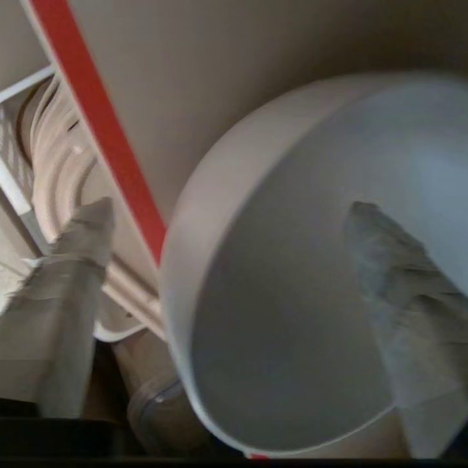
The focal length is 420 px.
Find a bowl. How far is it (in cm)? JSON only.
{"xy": [338, 273], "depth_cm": 15.9}
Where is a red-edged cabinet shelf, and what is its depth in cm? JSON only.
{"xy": [91, 111], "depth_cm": 12.8}
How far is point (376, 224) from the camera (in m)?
0.116
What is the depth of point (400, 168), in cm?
14.0
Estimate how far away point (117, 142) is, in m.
0.135
